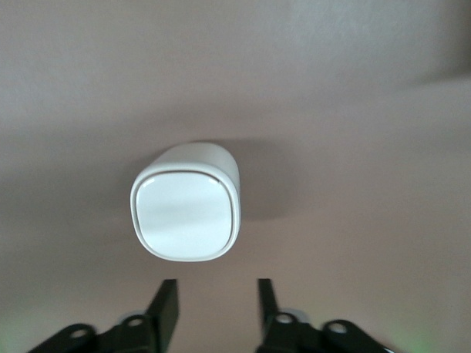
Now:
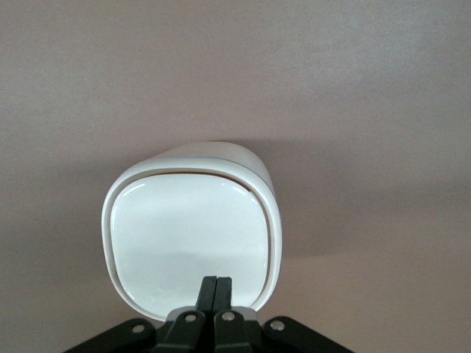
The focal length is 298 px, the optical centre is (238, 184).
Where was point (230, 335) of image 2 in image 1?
on the gripper
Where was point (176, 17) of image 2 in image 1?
[166, 55]
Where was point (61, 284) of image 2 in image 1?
[92, 245]
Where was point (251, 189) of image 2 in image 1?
[220, 181]
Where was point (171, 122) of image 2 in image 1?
[167, 128]
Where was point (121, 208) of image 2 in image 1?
[142, 195]
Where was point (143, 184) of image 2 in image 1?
[154, 180]
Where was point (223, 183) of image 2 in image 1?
[202, 177]
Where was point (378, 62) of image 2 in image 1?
[309, 85]
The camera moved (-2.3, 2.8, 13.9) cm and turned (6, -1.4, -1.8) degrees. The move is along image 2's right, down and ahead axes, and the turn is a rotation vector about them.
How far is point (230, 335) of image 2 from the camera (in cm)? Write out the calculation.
Same point in image 1: it moves with the camera, so can't triangulate
Estimated depth ≈ 9.6 cm
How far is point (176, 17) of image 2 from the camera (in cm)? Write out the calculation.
Same point in image 1: (166, 55)
Lens distortion: small
With the camera's turn undone = (166, 55) rotated by (-6, 1.4, 1.8) degrees = (180, 89)
Parallax in y = 89 - 17 = 72 px
Pixels from centre = 89 - 184 = -95 px
Depth = (focal length * move down - pixels from centre * move ahead) / parallax = (298 * 2.8 - (-95) * 13.9) / 72 = (834.4 - (-1320.5)) / 72 = 2154.9 / 72 = 29.9 cm
